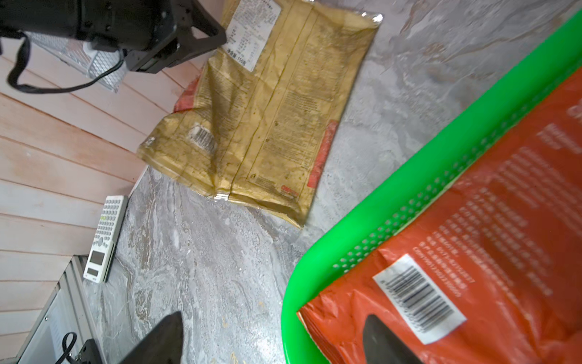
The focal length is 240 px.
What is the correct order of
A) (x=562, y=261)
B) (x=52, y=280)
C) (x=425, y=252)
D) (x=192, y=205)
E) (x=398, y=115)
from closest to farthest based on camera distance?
(x=562, y=261)
(x=425, y=252)
(x=398, y=115)
(x=192, y=205)
(x=52, y=280)

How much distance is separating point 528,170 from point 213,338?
0.351 m

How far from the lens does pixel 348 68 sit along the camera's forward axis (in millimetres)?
320

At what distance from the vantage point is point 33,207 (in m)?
0.446

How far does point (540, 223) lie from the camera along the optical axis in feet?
0.470

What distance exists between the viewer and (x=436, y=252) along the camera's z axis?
0.172 meters

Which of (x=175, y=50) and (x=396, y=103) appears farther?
(x=396, y=103)

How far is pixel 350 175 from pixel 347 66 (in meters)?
0.135

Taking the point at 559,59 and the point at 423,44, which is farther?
the point at 423,44

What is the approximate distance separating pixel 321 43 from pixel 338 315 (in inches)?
12.30

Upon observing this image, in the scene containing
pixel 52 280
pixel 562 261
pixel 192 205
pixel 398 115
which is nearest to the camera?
pixel 562 261

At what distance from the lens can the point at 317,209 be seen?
296mm

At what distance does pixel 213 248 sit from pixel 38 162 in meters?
0.382

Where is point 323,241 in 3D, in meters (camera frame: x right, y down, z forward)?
(0.024, 0.043, 0.187)

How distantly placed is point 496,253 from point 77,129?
61.9 centimetres

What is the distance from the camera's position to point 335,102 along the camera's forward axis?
1.037 ft

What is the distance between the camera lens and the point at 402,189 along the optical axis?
0.573ft

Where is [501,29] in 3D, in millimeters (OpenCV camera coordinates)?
(214, -144, 268)

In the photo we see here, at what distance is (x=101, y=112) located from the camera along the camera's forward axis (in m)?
0.454

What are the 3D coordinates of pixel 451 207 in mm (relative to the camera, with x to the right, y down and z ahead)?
(108, 16, 172)

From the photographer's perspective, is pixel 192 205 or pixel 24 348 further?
pixel 24 348

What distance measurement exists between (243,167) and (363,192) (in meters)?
0.158

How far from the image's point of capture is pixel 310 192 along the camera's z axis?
12.00 inches
